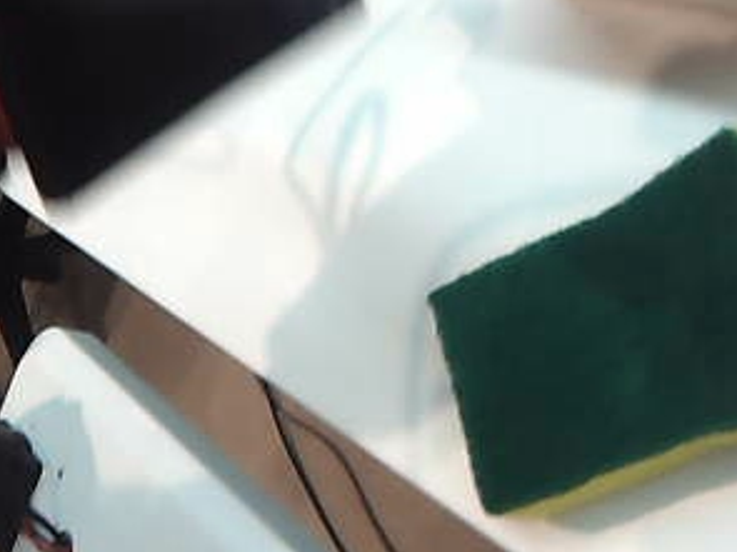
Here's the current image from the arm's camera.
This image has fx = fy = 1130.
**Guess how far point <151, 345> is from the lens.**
74.2 in

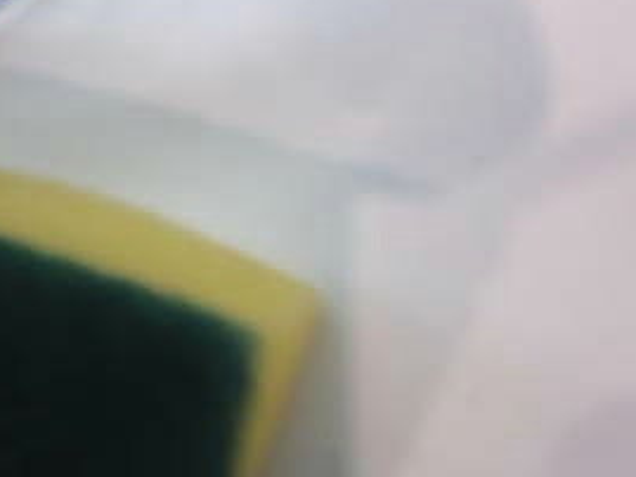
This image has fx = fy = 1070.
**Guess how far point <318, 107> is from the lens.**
3.3 in

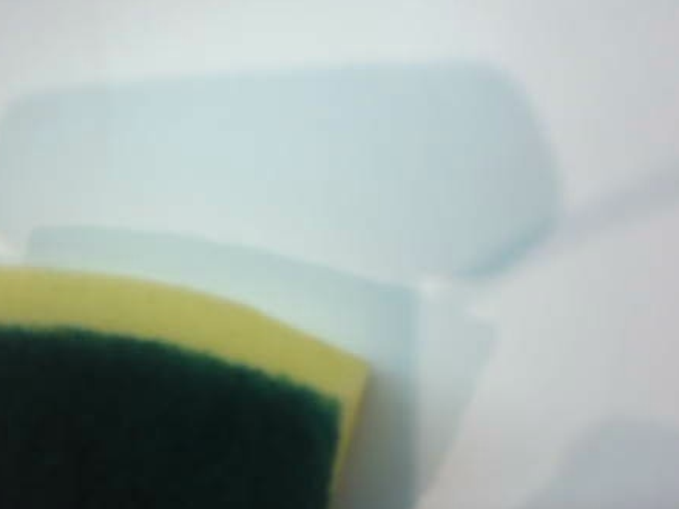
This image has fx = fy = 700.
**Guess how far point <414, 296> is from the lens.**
3.2 in

